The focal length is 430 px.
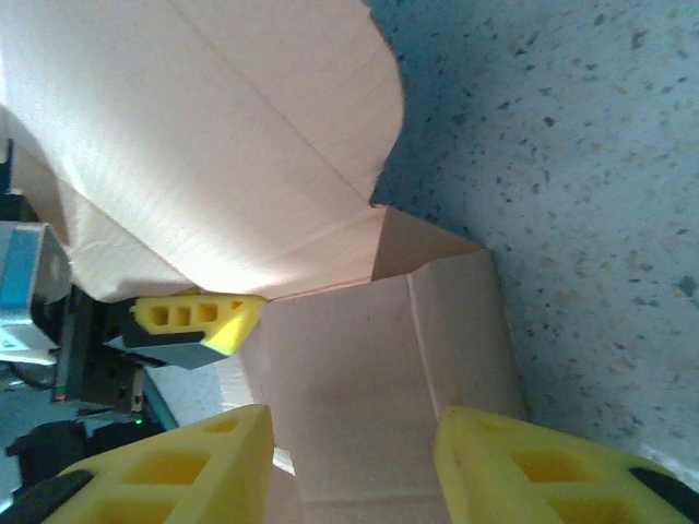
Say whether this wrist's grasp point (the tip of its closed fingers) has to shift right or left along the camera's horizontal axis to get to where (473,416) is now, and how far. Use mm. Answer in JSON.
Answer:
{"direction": "right", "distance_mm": 22}

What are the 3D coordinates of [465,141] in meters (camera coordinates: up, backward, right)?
(0.037, -0.126, 0.034)

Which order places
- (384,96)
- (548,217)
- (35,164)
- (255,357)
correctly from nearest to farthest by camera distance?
(384,96), (548,217), (35,164), (255,357)

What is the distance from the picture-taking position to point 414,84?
138 millimetres

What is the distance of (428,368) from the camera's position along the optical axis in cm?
9.0

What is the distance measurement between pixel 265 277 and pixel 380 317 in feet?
0.364

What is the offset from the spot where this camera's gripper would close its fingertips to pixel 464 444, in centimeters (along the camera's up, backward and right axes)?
(0.2, 1.6, 1.9)

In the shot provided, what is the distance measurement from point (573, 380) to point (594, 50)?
80 mm

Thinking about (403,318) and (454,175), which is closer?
(403,318)

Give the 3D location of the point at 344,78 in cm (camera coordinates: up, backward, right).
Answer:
(3.9, -8.8, -0.1)

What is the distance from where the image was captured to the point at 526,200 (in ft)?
0.374

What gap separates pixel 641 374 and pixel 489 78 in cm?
8.5

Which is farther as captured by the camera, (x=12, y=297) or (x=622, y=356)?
(x=12, y=297)

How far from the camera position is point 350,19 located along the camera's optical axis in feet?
0.256

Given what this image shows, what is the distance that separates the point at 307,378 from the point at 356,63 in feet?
0.222

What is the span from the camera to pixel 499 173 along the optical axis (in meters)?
0.119

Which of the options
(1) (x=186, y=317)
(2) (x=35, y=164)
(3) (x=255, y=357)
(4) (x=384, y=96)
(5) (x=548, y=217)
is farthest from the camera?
(3) (x=255, y=357)

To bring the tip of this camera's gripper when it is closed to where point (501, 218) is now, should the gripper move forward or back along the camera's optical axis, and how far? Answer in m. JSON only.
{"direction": "forward", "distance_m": 0.028}

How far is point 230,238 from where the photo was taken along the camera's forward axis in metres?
0.160

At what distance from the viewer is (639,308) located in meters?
0.097

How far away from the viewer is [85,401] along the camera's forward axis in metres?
0.195

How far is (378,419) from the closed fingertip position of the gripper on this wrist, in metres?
0.005

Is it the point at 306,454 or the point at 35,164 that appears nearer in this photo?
the point at 306,454

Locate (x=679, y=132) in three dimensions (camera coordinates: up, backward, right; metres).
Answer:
(0.027, -0.086, 0.067)

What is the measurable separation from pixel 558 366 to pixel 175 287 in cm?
17.5

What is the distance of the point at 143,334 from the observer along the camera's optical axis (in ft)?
0.678

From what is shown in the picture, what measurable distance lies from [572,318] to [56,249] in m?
0.188
